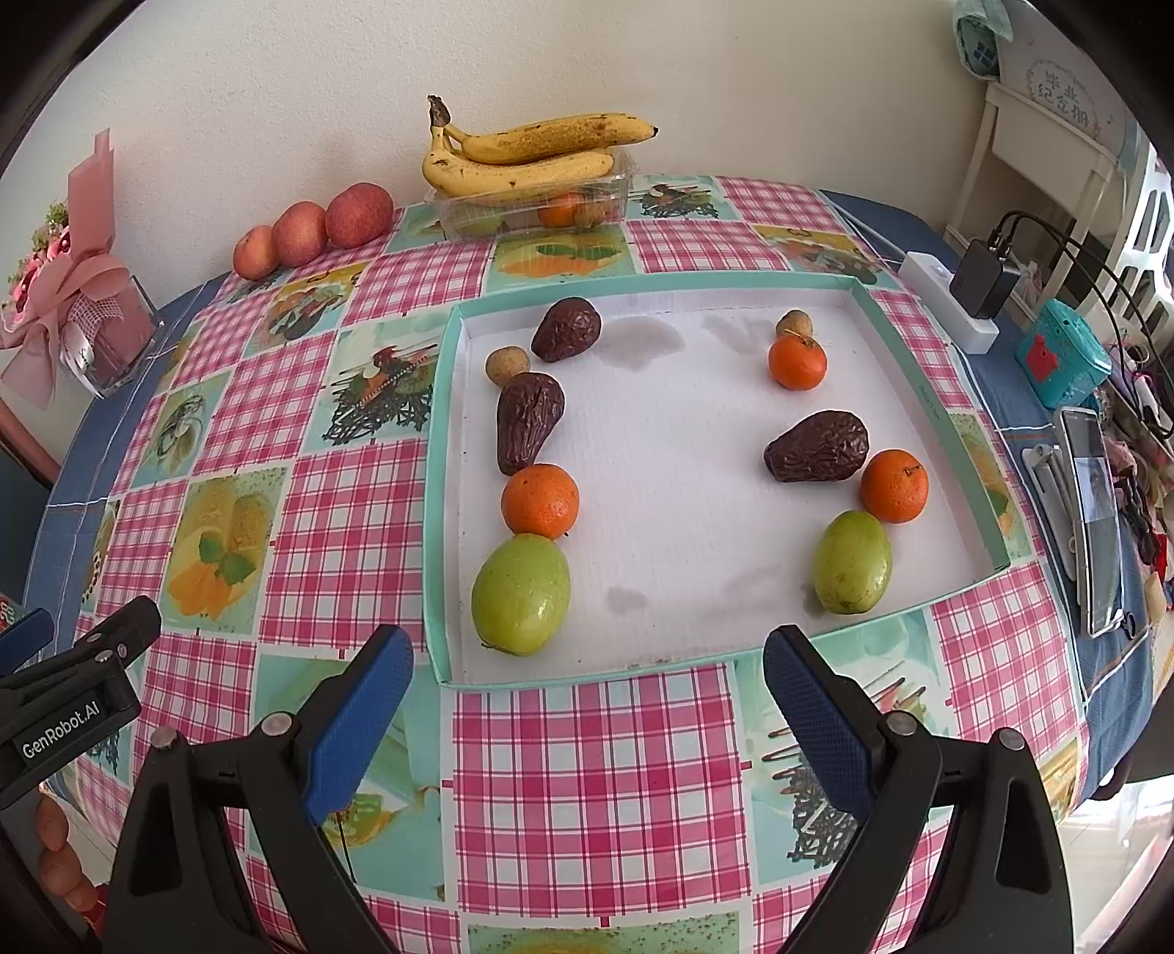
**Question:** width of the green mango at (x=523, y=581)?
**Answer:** ~3.8 cm

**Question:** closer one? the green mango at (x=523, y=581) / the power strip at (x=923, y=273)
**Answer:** the green mango

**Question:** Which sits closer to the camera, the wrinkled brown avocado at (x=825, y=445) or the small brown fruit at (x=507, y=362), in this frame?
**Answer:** the wrinkled brown avocado

